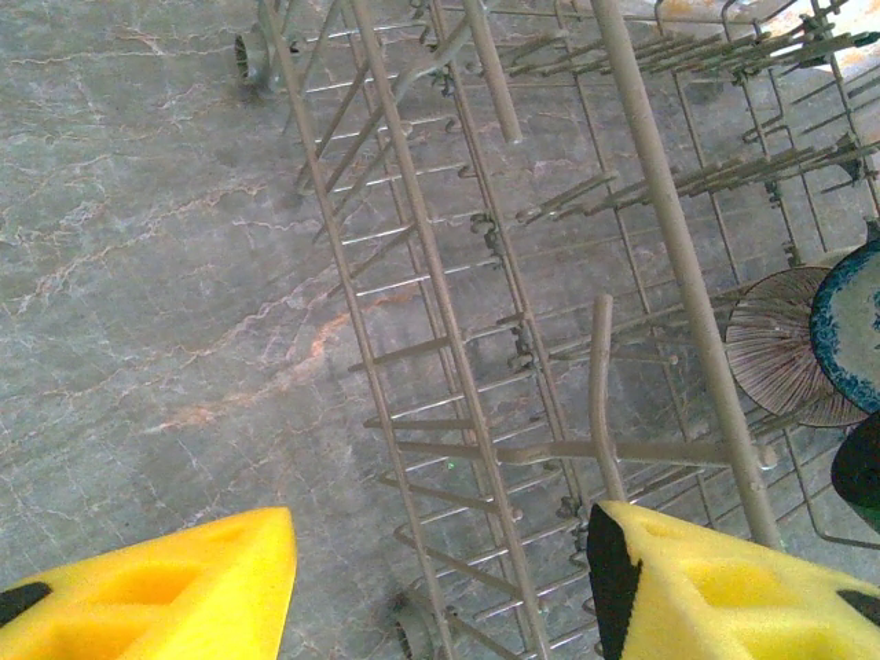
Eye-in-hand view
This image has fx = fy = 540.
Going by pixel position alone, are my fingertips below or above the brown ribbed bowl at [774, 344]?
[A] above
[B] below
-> B
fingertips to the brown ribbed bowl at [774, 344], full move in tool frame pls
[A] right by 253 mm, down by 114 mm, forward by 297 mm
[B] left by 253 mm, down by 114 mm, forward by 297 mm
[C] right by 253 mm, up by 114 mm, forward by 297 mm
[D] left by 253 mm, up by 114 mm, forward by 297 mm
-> A
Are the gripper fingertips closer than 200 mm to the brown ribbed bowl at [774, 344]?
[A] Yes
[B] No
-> B
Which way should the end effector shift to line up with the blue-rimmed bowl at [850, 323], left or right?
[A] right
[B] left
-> A
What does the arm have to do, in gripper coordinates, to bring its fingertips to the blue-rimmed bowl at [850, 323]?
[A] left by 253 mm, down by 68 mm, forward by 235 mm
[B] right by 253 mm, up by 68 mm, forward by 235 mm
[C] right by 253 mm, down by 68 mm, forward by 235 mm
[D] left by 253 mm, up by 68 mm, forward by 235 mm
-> C
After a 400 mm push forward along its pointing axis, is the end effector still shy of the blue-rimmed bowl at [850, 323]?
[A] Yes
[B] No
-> B
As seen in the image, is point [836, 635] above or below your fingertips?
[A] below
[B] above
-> A
